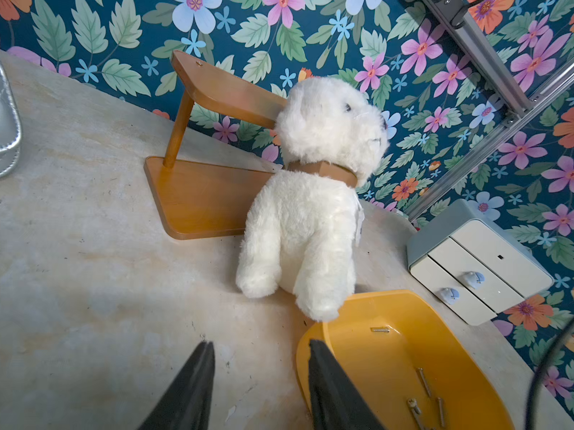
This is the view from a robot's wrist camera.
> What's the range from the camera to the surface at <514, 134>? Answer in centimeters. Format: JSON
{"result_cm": 73.0}
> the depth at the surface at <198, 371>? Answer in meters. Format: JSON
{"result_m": 0.071}
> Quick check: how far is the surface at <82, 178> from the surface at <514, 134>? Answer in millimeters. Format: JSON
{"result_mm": 998}
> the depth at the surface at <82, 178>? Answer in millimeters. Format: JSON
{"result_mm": 248}
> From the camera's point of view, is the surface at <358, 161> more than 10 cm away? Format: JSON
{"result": true}
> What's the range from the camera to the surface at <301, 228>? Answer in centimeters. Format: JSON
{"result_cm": 24.3}
